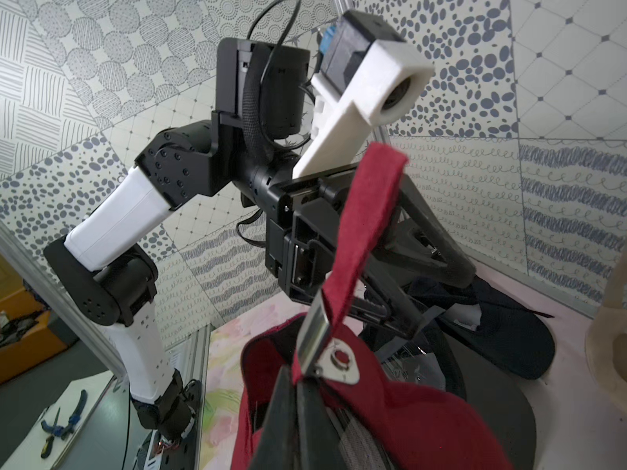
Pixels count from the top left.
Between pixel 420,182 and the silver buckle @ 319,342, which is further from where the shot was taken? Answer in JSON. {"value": "pixel 420,182"}
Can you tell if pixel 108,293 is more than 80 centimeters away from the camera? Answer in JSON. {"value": false}
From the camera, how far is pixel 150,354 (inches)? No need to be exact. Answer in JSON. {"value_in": 17}
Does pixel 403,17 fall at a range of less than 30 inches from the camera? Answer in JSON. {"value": true}
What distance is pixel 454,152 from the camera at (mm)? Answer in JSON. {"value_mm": 606}
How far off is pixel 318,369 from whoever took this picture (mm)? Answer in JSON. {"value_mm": 81}
